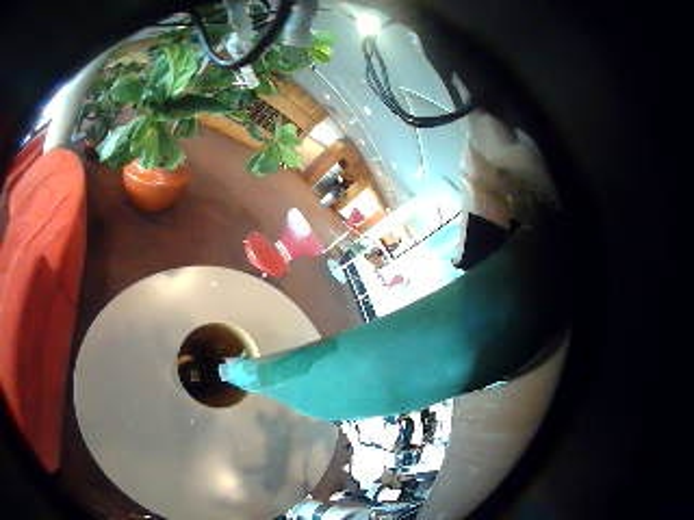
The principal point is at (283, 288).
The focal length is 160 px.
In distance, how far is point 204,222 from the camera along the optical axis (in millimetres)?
1701

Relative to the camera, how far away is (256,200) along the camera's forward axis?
2.812 meters

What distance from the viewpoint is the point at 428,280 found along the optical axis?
3.335 metres

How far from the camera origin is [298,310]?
72.6 centimetres

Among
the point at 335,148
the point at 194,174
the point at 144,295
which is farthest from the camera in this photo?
the point at 335,148

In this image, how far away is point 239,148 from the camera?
417.8 centimetres

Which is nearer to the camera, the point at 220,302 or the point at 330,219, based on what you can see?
the point at 220,302

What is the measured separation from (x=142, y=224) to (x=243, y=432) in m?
1.765

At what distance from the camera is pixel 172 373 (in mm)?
323

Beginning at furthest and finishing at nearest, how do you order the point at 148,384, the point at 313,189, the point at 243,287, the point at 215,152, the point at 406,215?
the point at 313,189 → the point at 406,215 → the point at 215,152 → the point at 243,287 → the point at 148,384

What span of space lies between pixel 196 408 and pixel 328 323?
2.133m

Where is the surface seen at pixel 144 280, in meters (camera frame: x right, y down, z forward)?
(-0.393, -0.022, 0.373)

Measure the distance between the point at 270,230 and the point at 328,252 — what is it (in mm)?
1747

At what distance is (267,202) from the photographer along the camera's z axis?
3060 millimetres

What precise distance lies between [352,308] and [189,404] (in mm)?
3124

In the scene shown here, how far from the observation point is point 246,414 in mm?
379

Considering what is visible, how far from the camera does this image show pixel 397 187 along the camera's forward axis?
4303mm

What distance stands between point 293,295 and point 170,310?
5.679ft

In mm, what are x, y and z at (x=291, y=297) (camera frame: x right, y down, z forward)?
(114, 121, 2008)

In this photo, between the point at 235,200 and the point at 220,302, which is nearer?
the point at 220,302

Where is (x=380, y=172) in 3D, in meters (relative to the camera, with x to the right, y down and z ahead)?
(3.670, -4.357, 4.628)

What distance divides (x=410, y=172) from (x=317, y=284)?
15.801ft
